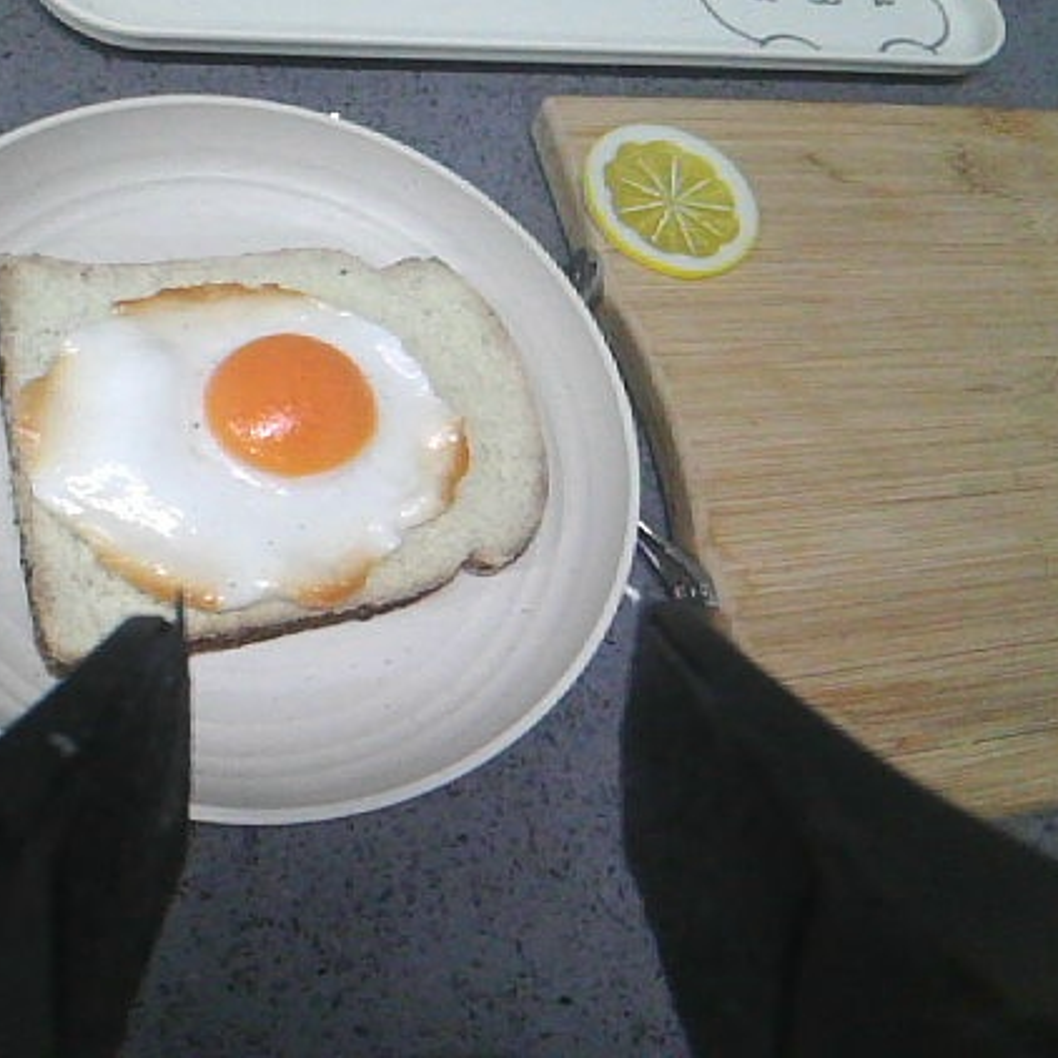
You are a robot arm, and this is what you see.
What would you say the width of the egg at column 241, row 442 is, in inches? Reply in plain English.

The egg at column 241, row 442 is roughly 3.4 inches across.

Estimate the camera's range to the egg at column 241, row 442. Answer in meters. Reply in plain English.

In this image, the depth of the egg at column 241, row 442 is roughly 0.292 meters.

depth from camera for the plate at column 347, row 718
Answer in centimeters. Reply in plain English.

The plate at column 347, row 718 sits 28.6 centimeters from the camera.

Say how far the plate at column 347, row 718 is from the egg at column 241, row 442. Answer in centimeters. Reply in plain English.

The vector from the plate at column 347, row 718 to the egg at column 241, row 442 has a length of 6.9 centimeters.

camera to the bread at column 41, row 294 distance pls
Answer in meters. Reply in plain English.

The estimated depth of the bread at column 41, row 294 from the camera is 0.303 meters.

